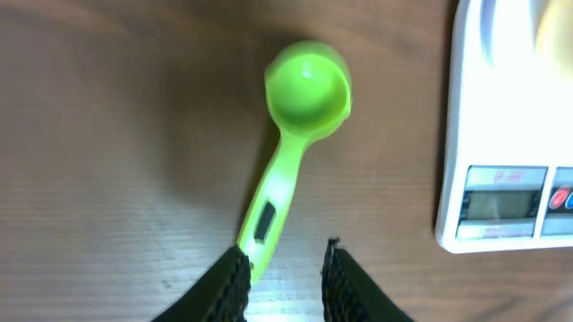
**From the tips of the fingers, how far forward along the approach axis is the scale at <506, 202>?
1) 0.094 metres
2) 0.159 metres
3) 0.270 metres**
1) 0.094 metres

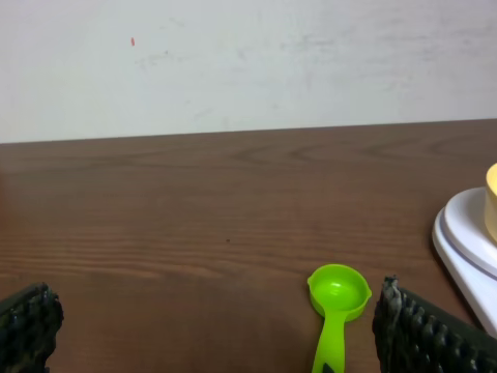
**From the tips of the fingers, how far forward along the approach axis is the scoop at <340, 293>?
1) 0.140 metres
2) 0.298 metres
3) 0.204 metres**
1) 0.140 metres

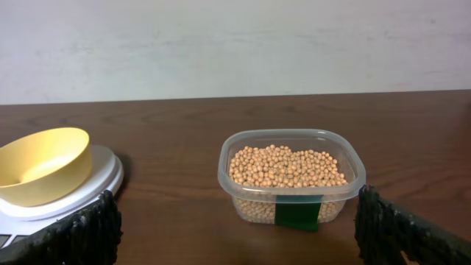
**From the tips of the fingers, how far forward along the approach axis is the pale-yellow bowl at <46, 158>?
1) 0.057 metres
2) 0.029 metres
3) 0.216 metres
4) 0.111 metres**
3) 0.216 metres

